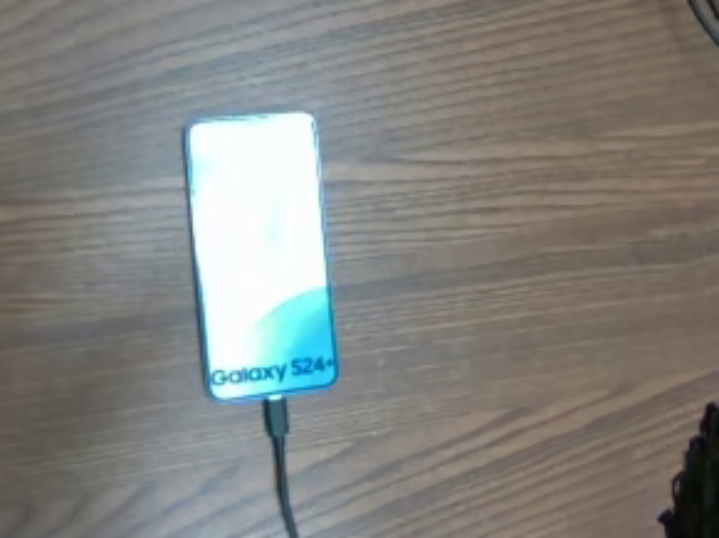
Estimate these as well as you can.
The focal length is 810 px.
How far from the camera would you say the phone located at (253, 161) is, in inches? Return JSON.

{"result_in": 17.9}

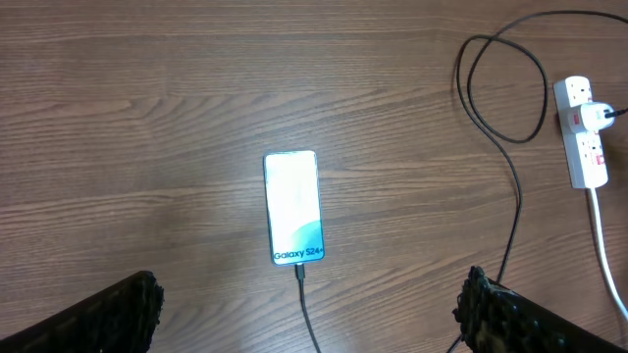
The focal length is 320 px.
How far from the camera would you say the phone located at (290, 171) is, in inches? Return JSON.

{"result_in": 17.9}

